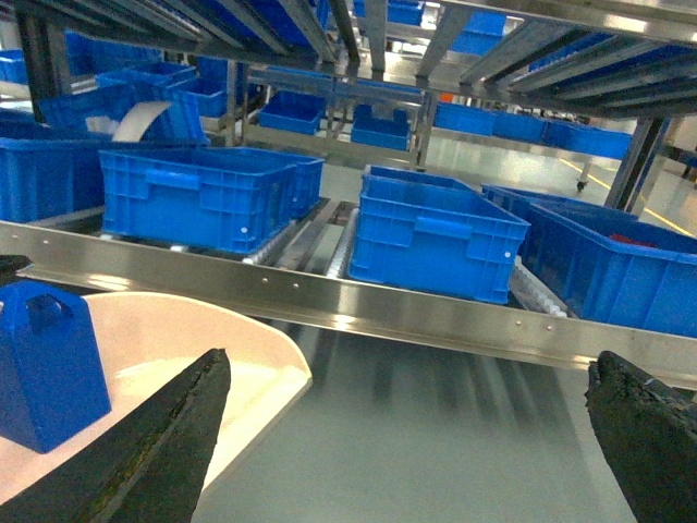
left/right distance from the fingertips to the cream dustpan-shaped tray 16.7 centimetres left
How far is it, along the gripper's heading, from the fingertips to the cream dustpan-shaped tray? 18.0 centimetres
